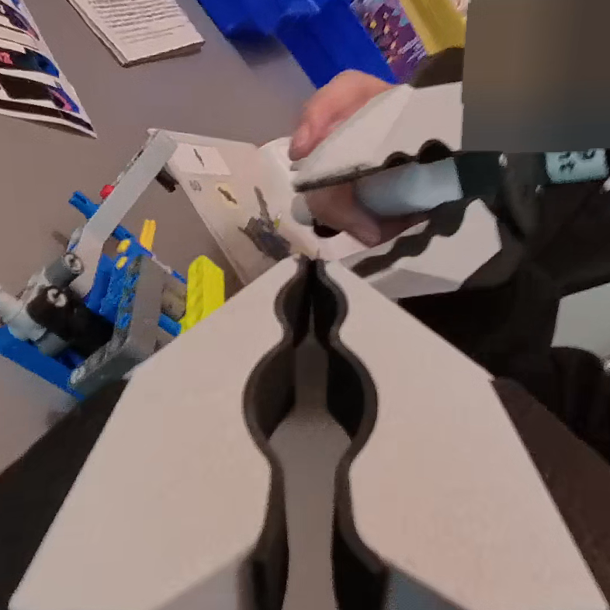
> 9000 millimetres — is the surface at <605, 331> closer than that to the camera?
yes
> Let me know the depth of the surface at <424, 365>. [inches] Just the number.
3.9
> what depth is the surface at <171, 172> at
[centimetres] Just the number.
30.4
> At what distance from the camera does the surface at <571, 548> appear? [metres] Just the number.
0.070
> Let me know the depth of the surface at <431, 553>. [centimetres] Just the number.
6.9
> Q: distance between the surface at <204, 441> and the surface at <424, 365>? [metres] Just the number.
0.037
